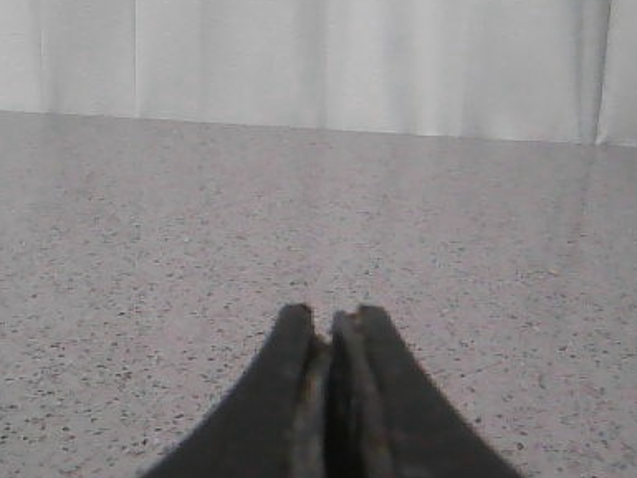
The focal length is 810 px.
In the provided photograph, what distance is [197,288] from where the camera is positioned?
0.419 metres

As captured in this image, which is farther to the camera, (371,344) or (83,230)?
(83,230)

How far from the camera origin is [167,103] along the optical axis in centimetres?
76.7

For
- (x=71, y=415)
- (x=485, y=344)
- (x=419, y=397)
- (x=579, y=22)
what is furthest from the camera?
(x=579, y=22)

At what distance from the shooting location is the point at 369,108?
0.761m

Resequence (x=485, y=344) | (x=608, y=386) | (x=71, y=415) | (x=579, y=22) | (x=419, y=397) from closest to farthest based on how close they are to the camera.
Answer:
(x=419, y=397)
(x=71, y=415)
(x=608, y=386)
(x=485, y=344)
(x=579, y=22)

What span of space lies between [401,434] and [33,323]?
1.065 ft

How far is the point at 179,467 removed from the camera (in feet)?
0.253

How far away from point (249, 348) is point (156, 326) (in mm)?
47

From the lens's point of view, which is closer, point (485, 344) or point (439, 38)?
point (485, 344)

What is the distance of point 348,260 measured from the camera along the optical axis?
462 millimetres

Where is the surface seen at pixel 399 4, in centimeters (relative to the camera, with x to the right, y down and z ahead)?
(7.4, -21.4, 72.3)

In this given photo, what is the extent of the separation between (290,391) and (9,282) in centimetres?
36.0

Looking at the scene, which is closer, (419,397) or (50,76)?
(419,397)

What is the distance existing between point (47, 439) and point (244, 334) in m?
0.102

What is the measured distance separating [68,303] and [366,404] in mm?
330

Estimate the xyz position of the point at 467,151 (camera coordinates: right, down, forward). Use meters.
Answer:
(0.133, -0.078, 0.715)

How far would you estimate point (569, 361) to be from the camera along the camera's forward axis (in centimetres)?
36.1

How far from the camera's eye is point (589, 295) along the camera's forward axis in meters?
0.428

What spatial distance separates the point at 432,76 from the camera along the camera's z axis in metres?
0.747

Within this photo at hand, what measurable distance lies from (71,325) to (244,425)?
31.1cm

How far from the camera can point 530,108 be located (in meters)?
0.754

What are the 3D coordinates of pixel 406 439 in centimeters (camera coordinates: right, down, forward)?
(0.9, 2.0, 8.3)
